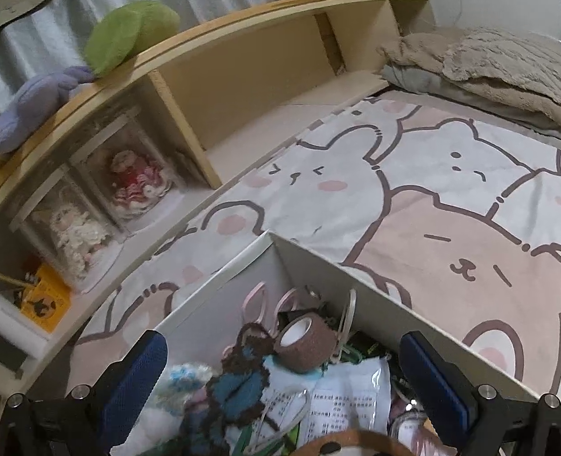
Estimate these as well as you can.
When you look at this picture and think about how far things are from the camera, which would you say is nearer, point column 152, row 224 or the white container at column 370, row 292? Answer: white container at column 370, row 292
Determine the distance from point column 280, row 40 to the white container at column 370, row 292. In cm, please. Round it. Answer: 82
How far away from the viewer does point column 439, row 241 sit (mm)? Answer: 305
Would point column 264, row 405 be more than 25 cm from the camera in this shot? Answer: No
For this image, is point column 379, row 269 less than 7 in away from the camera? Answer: No
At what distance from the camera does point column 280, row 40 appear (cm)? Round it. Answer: 70
